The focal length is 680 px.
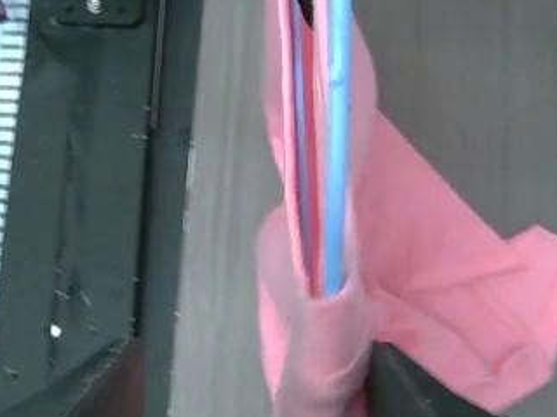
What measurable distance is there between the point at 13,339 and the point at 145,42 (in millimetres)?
246

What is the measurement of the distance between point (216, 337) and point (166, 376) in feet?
0.154

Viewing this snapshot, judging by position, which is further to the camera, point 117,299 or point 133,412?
point 117,299

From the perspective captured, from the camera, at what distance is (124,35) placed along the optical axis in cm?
53.4

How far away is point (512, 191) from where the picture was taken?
50.3 cm

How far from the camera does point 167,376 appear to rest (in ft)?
1.604

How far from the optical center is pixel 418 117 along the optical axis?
516mm

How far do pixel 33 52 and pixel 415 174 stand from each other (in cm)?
30.4

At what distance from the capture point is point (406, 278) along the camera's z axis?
46.2cm

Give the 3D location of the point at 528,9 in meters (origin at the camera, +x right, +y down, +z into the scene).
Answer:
(0.187, -0.149, 0.530)

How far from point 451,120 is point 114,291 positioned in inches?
11.01

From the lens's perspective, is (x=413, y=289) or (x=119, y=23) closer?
(x=413, y=289)

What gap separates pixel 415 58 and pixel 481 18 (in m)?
0.059

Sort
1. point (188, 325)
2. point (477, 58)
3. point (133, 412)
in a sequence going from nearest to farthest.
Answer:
point (133, 412) < point (188, 325) < point (477, 58)

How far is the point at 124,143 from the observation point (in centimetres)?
51.9

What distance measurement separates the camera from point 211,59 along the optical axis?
1.743 feet

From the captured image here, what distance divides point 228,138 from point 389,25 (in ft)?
0.487

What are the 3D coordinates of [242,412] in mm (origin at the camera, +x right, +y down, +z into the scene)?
(-26, 147, 478)

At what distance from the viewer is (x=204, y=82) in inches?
20.77

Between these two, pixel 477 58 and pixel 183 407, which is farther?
pixel 477 58

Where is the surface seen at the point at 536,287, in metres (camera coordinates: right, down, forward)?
(0.184, 0.057, 0.485)

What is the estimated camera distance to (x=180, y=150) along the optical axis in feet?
1.729

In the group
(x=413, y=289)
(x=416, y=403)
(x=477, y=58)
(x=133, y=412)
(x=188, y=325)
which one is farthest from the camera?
(x=477, y=58)
